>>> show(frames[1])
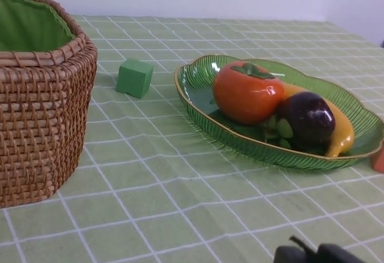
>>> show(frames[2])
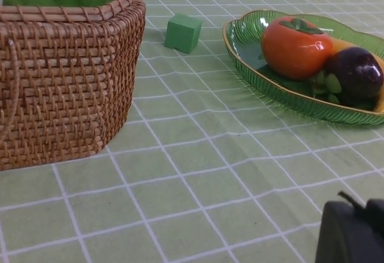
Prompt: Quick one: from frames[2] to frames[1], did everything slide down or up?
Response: down

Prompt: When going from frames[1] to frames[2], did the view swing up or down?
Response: down

